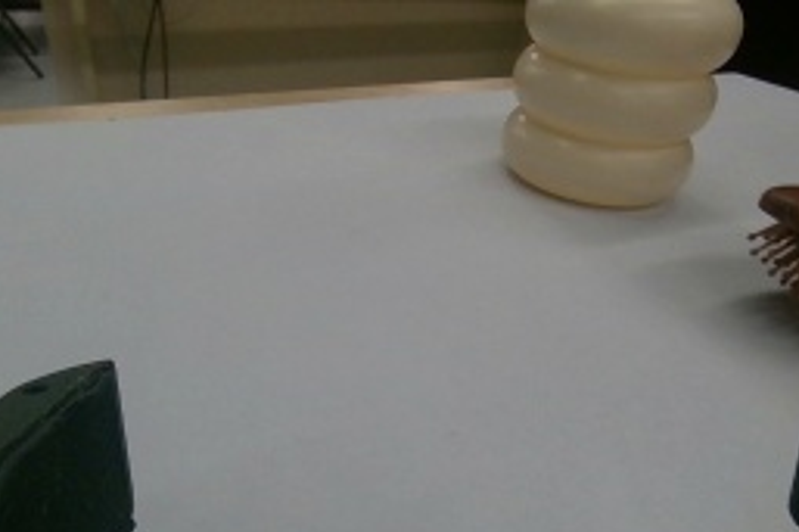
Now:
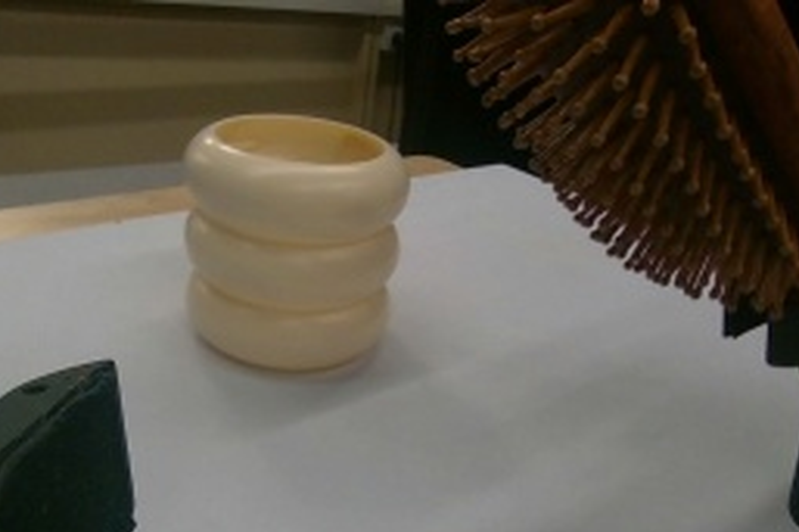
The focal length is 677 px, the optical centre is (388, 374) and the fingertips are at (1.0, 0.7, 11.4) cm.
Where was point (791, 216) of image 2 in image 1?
out of view
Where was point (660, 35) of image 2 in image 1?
out of view
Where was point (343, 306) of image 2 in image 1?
[662, 144]
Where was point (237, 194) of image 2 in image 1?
[582, 23]
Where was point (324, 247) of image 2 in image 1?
[655, 79]
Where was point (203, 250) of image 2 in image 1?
[532, 88]
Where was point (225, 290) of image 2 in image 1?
[549, 123]
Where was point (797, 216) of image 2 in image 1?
out of view
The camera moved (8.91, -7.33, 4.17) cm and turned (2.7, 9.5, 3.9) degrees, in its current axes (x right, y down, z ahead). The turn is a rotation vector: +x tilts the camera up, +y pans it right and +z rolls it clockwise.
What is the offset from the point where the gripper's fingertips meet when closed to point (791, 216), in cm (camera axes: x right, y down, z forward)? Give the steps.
In image 1: out of view, so can't triangulate
Depth ≈ 16.9 cm
Right of the camera = (x - centre x) × depth / focal length = (791 - 388) × 16.9 / 677 = 10.1 cm
Down from the camera = (y - centre y) × depth / focal length = (216 - 374) × 16.9 / 677 = -3.9 cm
From the fingertips = (right, down, depth) - fingertips = (10.1, -3.9, 16.9) - (1.0, 0.7, 11.4) = (9.1, -4.6, 5.5) cm
Would closing now pinch that exact spot? no
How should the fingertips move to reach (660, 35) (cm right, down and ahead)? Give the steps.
In image 1: out of view, so can't triangulate
Depth ≈ 14.2 cm
Right of the camera = (x - centre x) × depth / focal length = (660 - 388) × 14.2 / 677 = 5.7 cm
Down from the camera = (y - centre y) × depth / focal length = (35 - 374) × 14.2 / 677 = -7.1 cm
From the fingertips = (right, down, depth) - fingertips = (5.7, -7.1, 14.2) - (1.0, 0.7, 11.4) = (4.7, -7.8, 2.8) cm
Would closing now pinch that exact spot? no
